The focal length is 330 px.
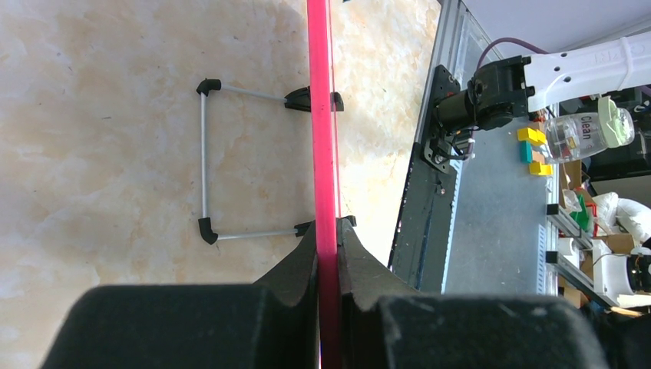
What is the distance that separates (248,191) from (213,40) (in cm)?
15.9

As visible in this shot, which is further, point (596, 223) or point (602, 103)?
point (596, 223)

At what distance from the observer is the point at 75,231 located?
248 mm

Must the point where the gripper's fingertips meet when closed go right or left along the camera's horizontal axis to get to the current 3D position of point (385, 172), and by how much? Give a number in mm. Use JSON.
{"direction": "right", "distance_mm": 79}

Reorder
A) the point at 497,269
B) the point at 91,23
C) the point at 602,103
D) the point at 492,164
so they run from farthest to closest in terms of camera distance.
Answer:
the point at 602,103 > the point at 492,164 > the point at 497,269 > the point at 91,23

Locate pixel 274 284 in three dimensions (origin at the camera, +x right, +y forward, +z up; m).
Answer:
(-0.014, 0.080, -0.024)

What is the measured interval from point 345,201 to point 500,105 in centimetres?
25.7

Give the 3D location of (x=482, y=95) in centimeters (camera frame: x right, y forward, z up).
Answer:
(21.7, 47.3, 12.7)

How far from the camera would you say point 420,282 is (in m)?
0.484

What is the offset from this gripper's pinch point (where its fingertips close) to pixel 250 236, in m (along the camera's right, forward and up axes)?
(-0.081, 0.185, -0.033)

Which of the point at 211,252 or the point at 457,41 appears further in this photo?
the point at 457,41

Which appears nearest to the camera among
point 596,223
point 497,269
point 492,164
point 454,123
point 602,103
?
point 454,123

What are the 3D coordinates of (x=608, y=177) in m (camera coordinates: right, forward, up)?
(3.127, 3.696, 0.074)

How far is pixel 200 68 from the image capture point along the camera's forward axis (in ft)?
1.074

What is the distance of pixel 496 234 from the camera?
0.652m

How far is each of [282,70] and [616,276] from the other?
3.455 ft

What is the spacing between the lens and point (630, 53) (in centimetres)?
39.3

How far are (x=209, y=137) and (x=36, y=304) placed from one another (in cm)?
18.1

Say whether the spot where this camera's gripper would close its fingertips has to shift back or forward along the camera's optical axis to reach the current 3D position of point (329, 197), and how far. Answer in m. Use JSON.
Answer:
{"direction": "back", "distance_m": 0.042}

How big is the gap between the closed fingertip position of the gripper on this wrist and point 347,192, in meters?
0.279

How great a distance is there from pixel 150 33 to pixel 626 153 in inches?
185.16

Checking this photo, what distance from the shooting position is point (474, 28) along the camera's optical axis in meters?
0.731

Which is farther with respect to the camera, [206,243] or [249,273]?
[249,273]

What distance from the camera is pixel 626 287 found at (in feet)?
2.893

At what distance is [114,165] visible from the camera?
0.885 feet

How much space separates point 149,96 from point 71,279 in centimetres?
16.0

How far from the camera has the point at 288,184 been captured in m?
0.373
